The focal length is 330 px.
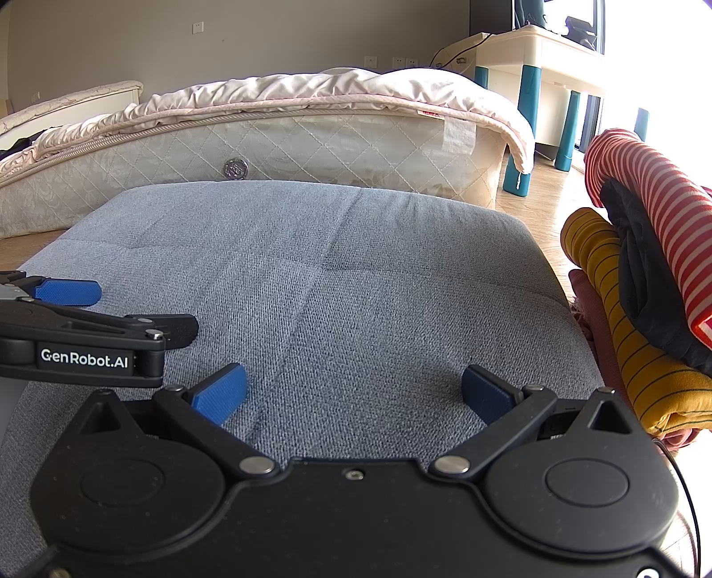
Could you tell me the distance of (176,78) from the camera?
76.03 inches

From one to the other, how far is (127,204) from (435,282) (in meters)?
0.380

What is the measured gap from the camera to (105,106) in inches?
61.12

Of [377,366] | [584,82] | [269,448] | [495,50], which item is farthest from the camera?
[495,50]

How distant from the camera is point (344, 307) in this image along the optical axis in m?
0.196

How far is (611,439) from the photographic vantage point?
1.92 inches

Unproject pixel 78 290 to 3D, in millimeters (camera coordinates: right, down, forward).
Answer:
(-198, 0, 178)

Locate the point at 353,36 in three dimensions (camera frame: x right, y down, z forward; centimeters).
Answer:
(-0.1, -172.8, 176.4)

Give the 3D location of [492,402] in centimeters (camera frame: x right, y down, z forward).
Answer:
(5.0, 4.0, 10.8)

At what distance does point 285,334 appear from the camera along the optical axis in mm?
177

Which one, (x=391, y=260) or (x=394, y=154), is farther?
(x=394, y=154)

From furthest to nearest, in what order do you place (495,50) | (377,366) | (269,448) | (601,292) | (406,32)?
(406,32)
(495,50)
(601,292)
(377,366)
(269,448)

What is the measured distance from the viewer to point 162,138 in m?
0.472

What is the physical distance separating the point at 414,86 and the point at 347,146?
147mm

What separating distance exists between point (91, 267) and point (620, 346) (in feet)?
1.452

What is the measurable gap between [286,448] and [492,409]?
83mm

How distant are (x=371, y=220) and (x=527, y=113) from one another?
0.585 m

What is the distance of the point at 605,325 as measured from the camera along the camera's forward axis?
219 mm

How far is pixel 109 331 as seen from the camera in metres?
0.103

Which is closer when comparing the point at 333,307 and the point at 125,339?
the point at 125,339

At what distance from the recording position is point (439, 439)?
0.128m

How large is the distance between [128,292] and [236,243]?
95mm

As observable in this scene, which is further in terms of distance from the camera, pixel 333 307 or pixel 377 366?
pixel 333 307
